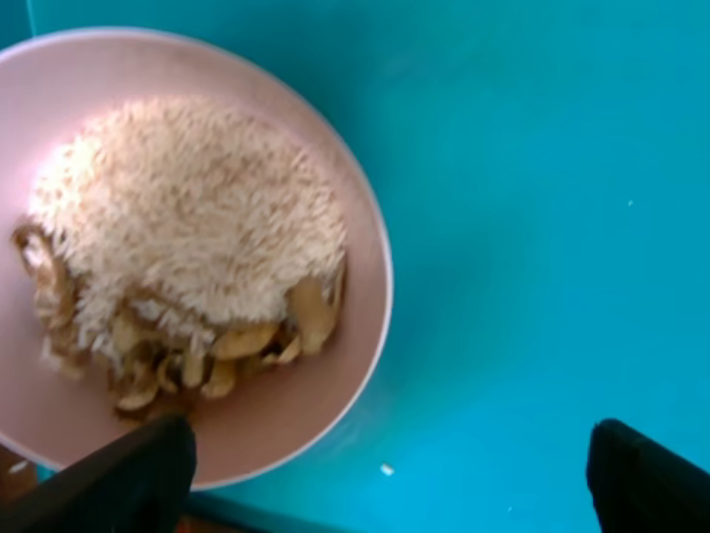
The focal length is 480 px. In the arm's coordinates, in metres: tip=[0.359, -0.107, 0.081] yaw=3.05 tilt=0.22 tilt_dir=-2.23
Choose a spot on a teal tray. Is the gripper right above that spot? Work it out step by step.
Teal tray: at (607, 145)
Where the gripper would land: (374, 350)
Error right in the picture: about 0.087 m
Error up in the picture: about 0.055 m
Picture right, in the arm's axes = (cos(yaw), sin(yaw)) = (cos(3.05), sin(3.05)) = (-0.996, 0.091)
Picture up, in the arm's axes = (-sin(yaw), cos(yaw)) = (-0.091, -0.996)
Move = error right * picture right + error up * picture up = 0.087 * (-0.996, 0.091) + 0.055 * (-0.091, -0.996) = (-0.092, -0.047) m
Target = tip + move = (0.359, -0.107) + (-0.092, -0.047) = (0.267, -0.154) m
Length of the move = sqrt((-0.092)^2 + (-0.047)^2) = 0.103 m
Lined up (within 0.02 m)? 0.103 >= 0.02, so no
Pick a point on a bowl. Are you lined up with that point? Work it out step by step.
Bowl: at (12, 110)
Where the gripper would land: (374, 350)
Error right in the picture: about -0.087 m
Error up in the picture: about 0.063 m
Picture right, in the arm's axes = (cos(yaw), sin(yaw)) = (cos(3.05), sin(3.05)) = (-0.996, 0.091)
Picture up, in the arm's axes = (-sin(yaw), cos(yaw)) = (-0.091, -0.996)
Move = error right * picture right + error up * picture up = -0.087 * (-0.996, 0.091) + 0.063 * (-0.091, -0.996) = (0.081, -0.071) m
Target = tip + move = (0.359, -0.107) + (0.081, -0.071) = (0.440, -0.178) m
Length of the move = sqrt(0.081^2 + (-0.071)^2) = 0.108 m
Lined up (within 0.02 m)? 0.108 >= 0.02, so no
